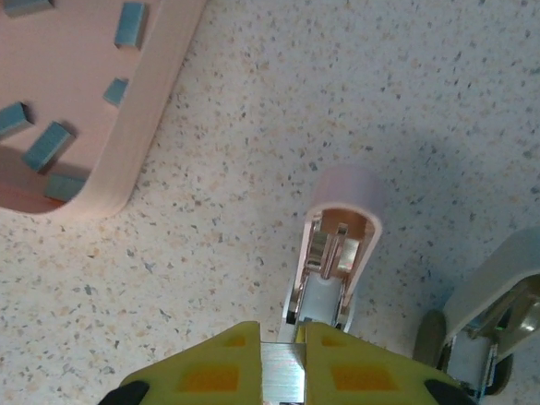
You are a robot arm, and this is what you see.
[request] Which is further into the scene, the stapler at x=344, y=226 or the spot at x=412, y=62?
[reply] Probably the spot at x=412, y=62.
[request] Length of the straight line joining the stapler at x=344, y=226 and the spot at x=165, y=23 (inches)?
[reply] Estimated: 4.6 inches.
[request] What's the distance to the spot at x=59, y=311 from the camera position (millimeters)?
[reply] I'd say 173 millimeters.
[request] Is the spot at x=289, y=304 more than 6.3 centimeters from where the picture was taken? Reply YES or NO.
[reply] YES
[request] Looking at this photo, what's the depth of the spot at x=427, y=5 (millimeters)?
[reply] The camera is 187 millimeters from the spot at x=427, y=5.
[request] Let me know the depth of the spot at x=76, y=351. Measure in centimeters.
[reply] Somewhere near 16.9 centimeters.
